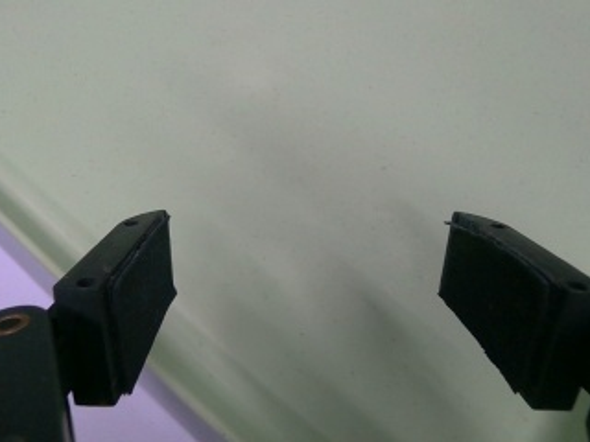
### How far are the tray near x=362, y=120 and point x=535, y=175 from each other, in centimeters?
6.5

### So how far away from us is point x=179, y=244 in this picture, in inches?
5.5

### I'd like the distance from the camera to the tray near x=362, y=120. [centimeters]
15.6

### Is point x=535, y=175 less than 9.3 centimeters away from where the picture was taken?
no

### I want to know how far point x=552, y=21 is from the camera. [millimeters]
169

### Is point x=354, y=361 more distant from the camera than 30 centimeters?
no

